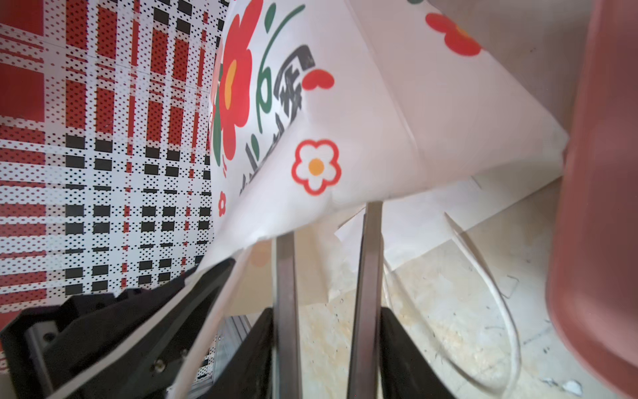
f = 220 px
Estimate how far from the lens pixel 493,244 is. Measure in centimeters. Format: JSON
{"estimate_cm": 14.0}
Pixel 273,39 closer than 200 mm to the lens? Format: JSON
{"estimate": true}
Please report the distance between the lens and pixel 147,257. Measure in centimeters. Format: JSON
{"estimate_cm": 46.9}
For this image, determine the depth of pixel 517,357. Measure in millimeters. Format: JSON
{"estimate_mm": 128}
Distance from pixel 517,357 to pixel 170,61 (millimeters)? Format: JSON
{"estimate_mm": 590}
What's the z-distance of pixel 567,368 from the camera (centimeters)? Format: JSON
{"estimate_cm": 11.4}
